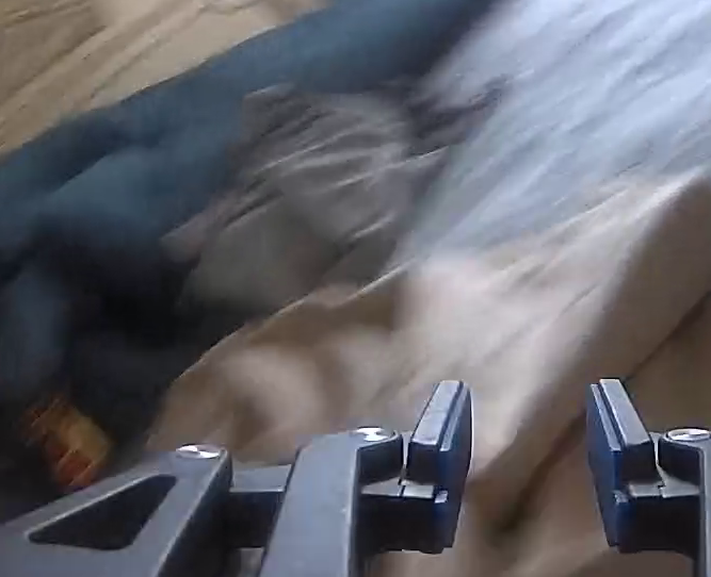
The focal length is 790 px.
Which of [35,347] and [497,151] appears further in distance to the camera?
[35,347]

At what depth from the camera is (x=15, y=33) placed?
1.565m

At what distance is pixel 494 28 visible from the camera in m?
1.145

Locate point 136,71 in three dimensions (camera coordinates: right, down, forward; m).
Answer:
(-0.509, -0.471, 1.705)

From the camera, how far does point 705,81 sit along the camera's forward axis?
385 mm

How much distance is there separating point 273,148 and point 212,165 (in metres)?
0.171

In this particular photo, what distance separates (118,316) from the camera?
3.537 ft

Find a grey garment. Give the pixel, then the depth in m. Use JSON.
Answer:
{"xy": [321, 161], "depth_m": 0.865}

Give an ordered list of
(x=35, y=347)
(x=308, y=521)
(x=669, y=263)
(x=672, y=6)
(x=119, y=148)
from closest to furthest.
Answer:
(x=308, y=521) < (x=669, y=263) < (x=672, y=6) < (x=35, y=347) < (x=119, y=148)

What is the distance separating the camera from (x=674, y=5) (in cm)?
53.1

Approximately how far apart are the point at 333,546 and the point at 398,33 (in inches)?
51.90

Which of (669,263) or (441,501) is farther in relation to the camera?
(669,263)

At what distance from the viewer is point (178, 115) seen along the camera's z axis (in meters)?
1.205

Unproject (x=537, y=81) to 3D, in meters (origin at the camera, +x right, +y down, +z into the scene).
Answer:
(0.159, -0.184, 0.675)

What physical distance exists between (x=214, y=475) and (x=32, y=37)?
1.748 m

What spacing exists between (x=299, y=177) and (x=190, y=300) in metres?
0.267

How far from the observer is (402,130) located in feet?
2.981

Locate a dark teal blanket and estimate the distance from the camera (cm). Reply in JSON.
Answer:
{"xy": [192, 142], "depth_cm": 114.0}

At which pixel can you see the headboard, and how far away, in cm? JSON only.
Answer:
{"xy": [0, 78], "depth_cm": 151.6}

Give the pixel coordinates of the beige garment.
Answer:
(565, 290)

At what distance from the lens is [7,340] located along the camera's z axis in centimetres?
101.1
